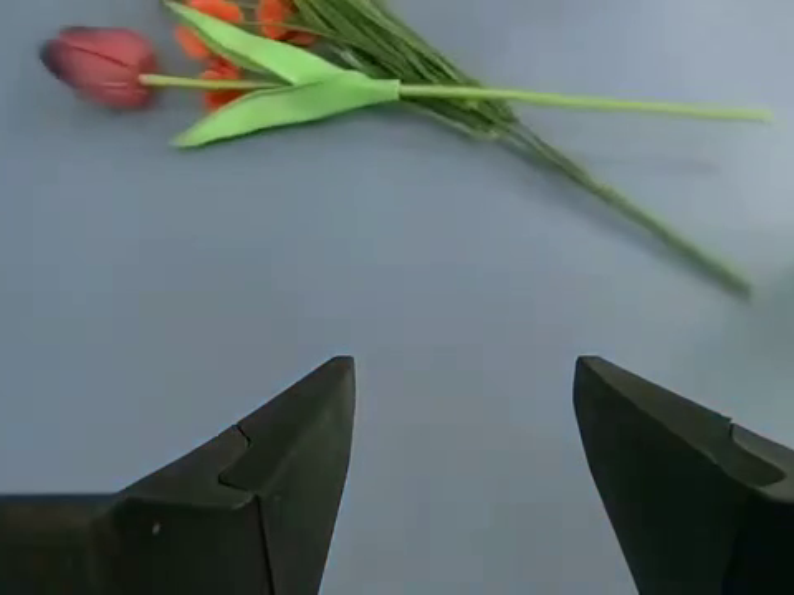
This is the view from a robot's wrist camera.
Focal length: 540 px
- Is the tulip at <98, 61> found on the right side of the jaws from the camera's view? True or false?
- false
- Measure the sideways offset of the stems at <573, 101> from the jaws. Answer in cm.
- About 6.0 cm to the right.
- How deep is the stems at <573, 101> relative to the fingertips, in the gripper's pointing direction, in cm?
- Estimated 18.3 cm.
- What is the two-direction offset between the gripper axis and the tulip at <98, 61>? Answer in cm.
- Go 15.2 cm to the left and 6.8 cm up.
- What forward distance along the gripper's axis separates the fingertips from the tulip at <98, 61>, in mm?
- Looks like 152 mm.
